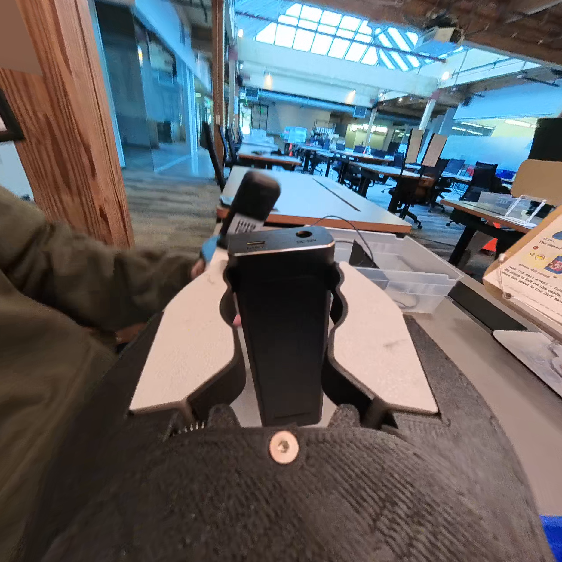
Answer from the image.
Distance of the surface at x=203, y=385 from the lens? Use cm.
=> Estimated at 6.6 cm.
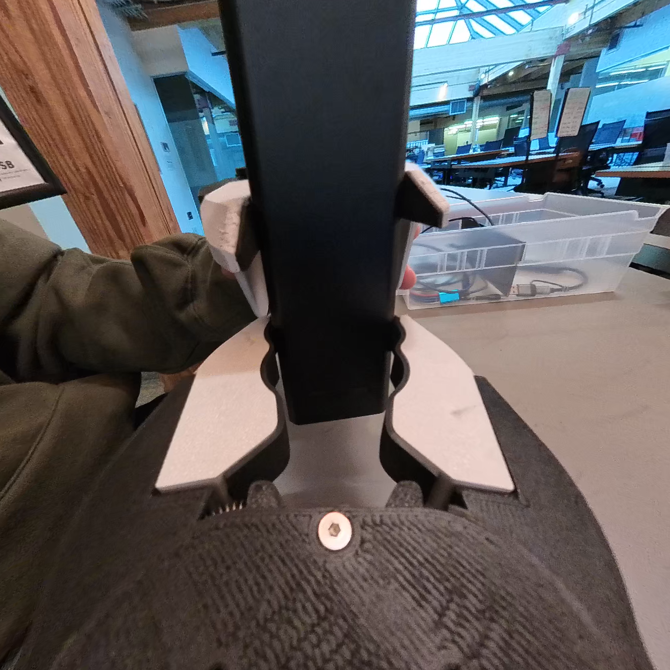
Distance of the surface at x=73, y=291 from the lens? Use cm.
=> Estimated at 26.4 cm.
